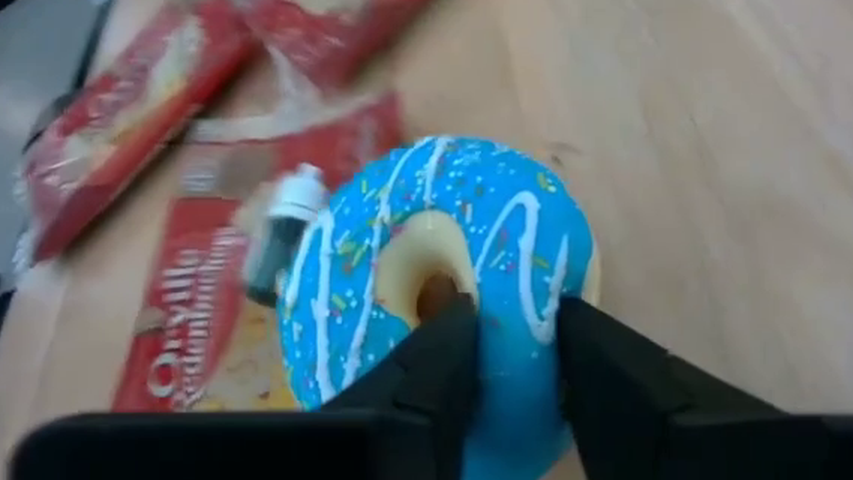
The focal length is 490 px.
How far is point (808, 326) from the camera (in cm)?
10.6
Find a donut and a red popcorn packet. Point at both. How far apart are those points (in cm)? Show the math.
Donut: pixel (459, 212), depth ≈ 10.2 cm
Red popcorn packet: pixel (134, 108), depth ≈ 24.4 cm
Offset in the image plane ≈ 17.6 cm
Depth offset = 24.4 − 10.2 = 14.2 cm
Distance = √(offset in the image plane² + depth offset²) = √(17.6² + 14.2²) = 22.6 cm
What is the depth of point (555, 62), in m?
0.165
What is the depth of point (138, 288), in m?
0.210
